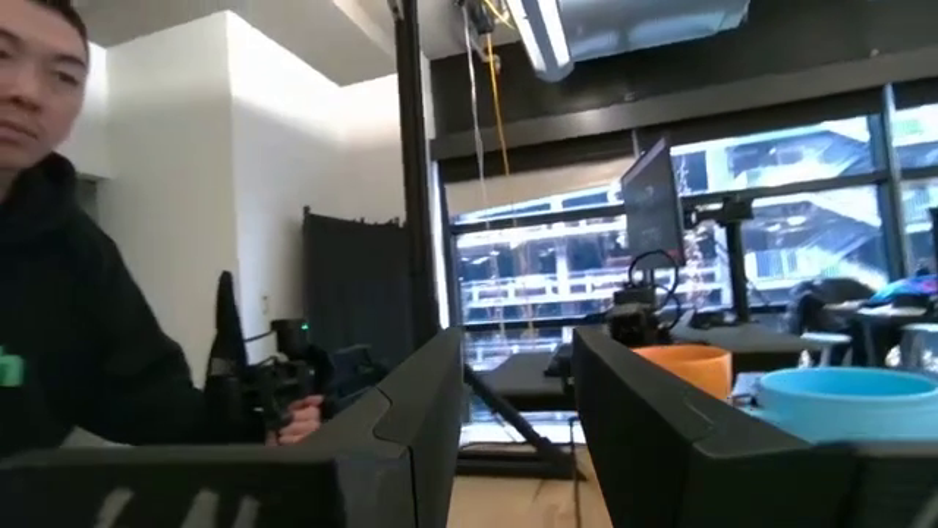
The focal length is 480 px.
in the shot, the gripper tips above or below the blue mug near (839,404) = above
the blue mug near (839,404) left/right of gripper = right
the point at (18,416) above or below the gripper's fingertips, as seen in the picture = below
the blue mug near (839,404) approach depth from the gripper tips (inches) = 4
